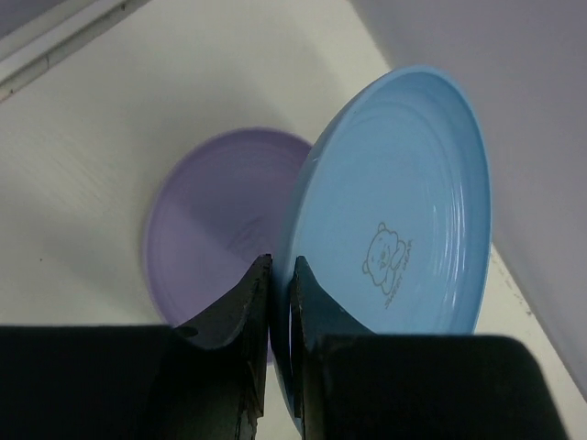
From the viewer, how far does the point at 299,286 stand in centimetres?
10.9

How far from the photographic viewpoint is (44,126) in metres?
0.236

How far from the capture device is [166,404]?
44 millimetres

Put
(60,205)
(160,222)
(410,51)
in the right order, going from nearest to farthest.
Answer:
(60,205) < (160,222) < (410,51)

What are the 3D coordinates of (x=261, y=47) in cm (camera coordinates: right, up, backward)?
(-3.4, 15.8, -31.9)

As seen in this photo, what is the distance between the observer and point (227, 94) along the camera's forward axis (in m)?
0.302

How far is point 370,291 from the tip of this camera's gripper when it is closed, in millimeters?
70

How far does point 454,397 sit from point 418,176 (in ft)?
0.636

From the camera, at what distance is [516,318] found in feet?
1.847

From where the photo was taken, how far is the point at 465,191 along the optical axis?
0.788 feet

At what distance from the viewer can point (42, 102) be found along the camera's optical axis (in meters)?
0.235

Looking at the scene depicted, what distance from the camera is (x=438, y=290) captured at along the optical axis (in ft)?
0.803

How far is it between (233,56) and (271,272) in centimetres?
24.2

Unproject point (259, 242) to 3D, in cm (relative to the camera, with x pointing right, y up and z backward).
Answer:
(-3.5, -1.7, -31.5)

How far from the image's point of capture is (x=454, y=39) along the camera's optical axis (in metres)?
0.374

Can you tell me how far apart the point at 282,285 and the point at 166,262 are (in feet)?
0.599

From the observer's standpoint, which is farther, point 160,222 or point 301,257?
point 160,222

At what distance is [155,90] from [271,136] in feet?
0.317

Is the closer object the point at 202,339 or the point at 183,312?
the point at 202,339

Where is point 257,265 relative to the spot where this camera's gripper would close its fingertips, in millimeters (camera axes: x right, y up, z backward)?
(-7, 9, 16)

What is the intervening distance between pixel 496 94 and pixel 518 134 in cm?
5.7

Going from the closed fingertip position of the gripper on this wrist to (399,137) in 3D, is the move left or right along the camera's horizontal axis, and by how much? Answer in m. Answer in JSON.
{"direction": "right", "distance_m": 0.061}

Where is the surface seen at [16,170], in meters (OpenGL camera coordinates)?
(-0.183, 0.034, -0.228)

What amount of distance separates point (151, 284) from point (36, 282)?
7.3cm

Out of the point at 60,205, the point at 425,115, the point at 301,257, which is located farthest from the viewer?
the point at 60,205

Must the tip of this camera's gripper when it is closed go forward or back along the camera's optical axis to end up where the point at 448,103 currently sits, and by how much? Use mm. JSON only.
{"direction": "forward", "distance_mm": 51}
